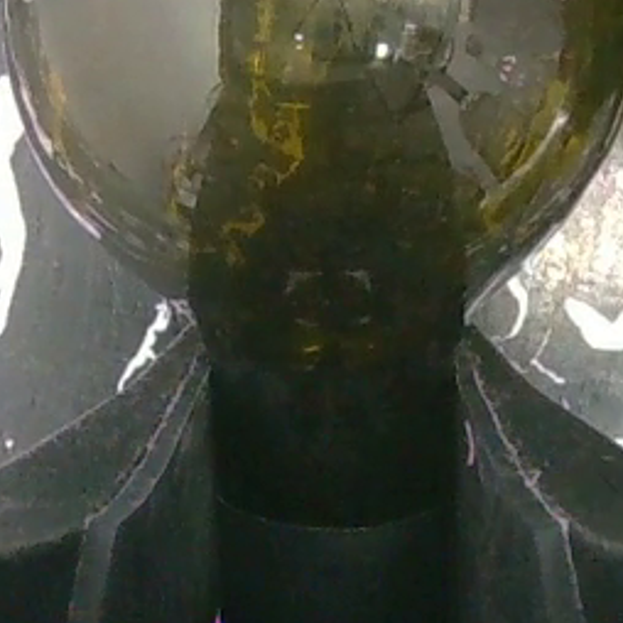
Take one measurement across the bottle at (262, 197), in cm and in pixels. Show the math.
Real size ~ 5.9 cm
Edges: (62, 197), (575, 197)
Apparent size = 575 - 62 = 513 px
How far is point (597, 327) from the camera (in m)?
0.156
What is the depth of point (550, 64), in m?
0.102
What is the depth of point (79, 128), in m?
0.103
